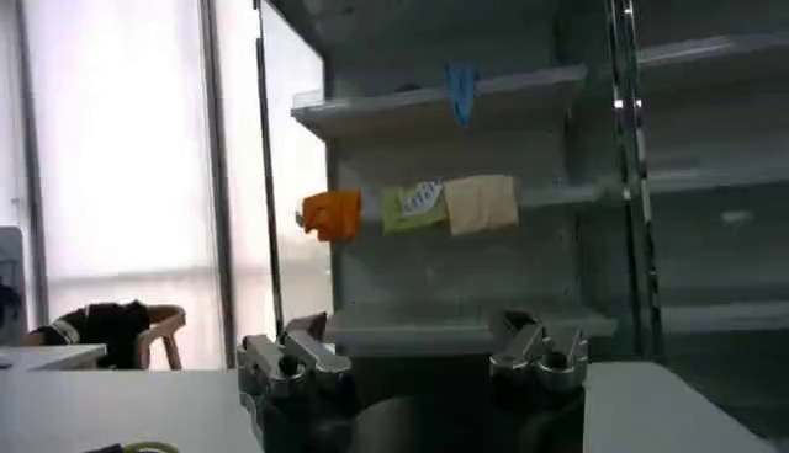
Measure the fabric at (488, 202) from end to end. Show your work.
Real span ≈ 18.7 cm
Edge pixels: (448, 208), (515, 198)
Span in the image = sqrt((515 - 448)^2 + (208 - 198)^2) = 68 px
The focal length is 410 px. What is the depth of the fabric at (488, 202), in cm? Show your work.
Depth = focal length * real span / span in the image = 410 * 18.7 / 68 = 112.8 cm
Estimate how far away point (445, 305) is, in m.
1.45
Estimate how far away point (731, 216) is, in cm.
128.1
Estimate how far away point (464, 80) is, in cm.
117.9
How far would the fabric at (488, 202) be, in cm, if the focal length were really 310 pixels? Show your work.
Depth = focal length * real span / span in the image = 310 * 18.7 / 68 = 85.2 cm
